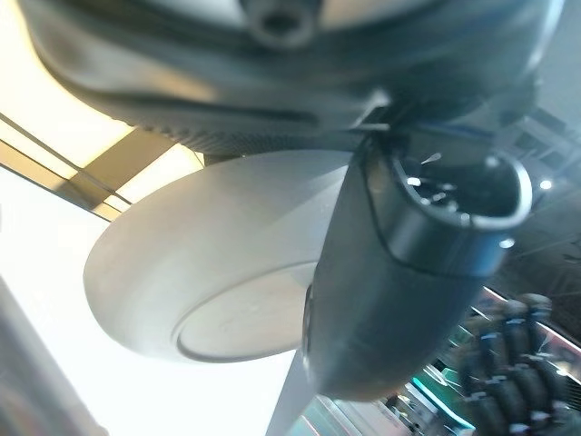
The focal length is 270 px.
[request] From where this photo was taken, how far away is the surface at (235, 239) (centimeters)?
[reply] 9.7 cm
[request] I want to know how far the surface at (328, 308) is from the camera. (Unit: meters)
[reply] 0.082 m
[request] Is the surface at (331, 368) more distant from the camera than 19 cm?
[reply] no
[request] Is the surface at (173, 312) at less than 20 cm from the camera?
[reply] yes
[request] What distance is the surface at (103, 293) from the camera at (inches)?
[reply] 4.2 in
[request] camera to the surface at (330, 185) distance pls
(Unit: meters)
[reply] 0.091 m
